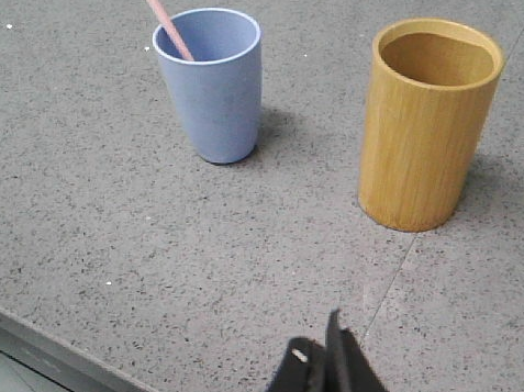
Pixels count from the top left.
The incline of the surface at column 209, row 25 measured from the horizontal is 80 degrees.
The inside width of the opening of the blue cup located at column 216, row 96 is 74 mm.
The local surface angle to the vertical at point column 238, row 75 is 4 degrees.
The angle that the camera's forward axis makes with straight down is 45 degrees.
